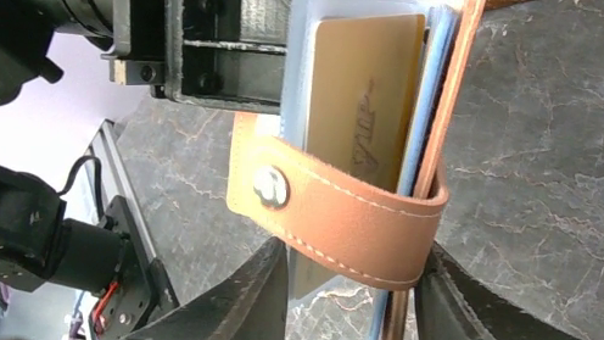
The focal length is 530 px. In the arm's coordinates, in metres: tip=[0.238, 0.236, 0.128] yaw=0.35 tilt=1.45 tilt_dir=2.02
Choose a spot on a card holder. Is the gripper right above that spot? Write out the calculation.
Card holder: at (357, 227)
Where the gripper would land: (533, 330)
Gap right in the picture ≈ 0.028 m, ignoring height (the point only appears left of the landing spot because of the viewpoint)
Gap up in the picture ≈ -0.013 m, ignoring height (the point only appears above the landing spot because of the viewpoint)
Picture right, in the arm's axes = (cos(yaw), sin(yaw)) = (cos(0.35), sin(0.35)) = (0.939, 0.343)
Picture up, in the arm's axes = (-sin(yaw), cos(yaw)) = (-0.343, 0.939)
Move = gap right × picture right + gap up × picture up = 0.028 × (0.939, 0.343) + (-0.013) × (-0.343, 0.939) = (0.031, -0.003) m
Goal = tip + move = (0.238, 0.236) + (0.031, -0.003) = (0.269, 0.233) m
Distance to move = √(0.031² + (-0.003)²) = 0.031 m
Lined up (within 0.02 m)? 0.031 ≥ 0.02, so no
